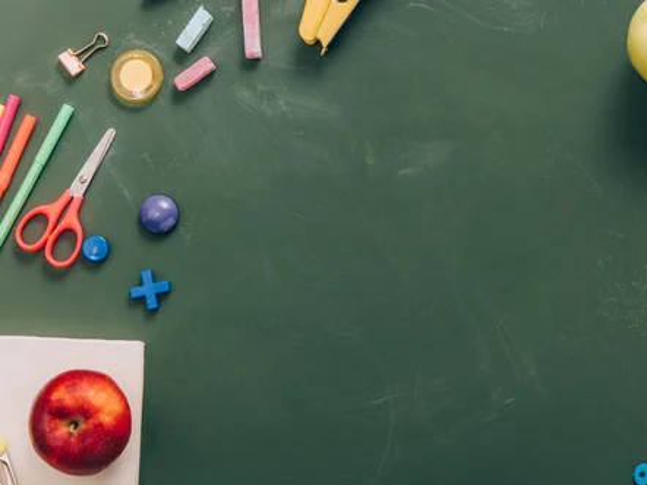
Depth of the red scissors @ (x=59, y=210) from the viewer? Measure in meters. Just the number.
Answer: 1.42
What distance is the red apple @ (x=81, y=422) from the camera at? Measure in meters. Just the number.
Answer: 1.38
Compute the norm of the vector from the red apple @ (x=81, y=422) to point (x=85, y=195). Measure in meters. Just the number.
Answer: 0.20
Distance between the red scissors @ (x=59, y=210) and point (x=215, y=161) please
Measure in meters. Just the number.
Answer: 0.15
